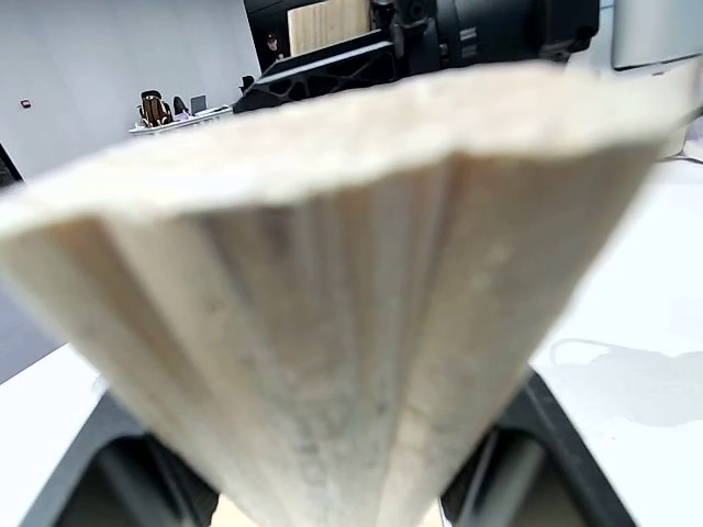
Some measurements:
the surface at (539, 401) distance from lens (mm): 51
the surface at (644, 441) camera distance (mm): 202
the surface at (665, 380)/the surface at (587, 210) closer to camera: surface at (587, 210)
range the surface at (665, 380) to the surface at (587, 210) (mm): 292
depth to the surface at (676, 367) (mm): 242
